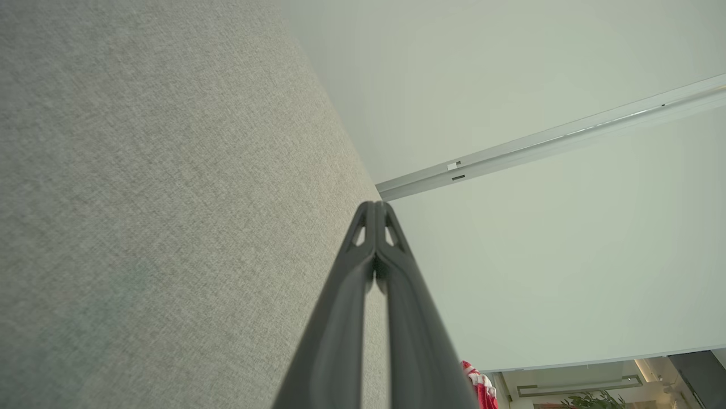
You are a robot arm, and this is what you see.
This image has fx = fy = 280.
straight-line distance the point at (198, 240) to the point at (502, 351) (cm) = 132.1
the point at (440, 70) distance to camera (cm) = 62.6
depth at the point at (207, 16) (cm) = 21.2
depth of the point at (502, 351) (cm) = 111.4
